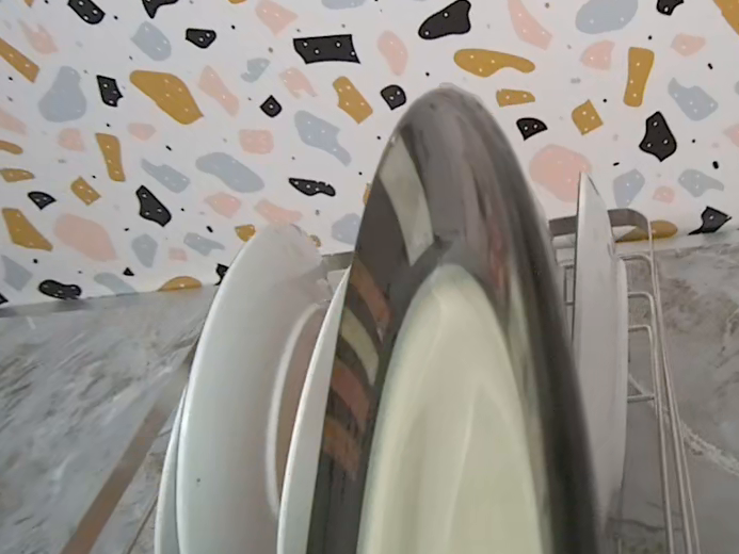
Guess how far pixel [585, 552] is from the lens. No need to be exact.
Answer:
Somewhere near 8 cm.
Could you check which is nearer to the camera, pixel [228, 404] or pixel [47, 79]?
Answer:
Closer: pixel [228, 404]
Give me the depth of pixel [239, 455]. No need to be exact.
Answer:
About 37 cm from the camera.
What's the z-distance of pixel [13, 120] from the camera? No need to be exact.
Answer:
Its depth is about 78 cm.
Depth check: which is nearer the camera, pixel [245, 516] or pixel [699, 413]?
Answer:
Pretty sure it's pixel [245, 516].
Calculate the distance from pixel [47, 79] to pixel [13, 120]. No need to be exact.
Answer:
approx 6 cm
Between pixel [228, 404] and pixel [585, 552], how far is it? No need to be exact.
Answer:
Just about 30 cm.
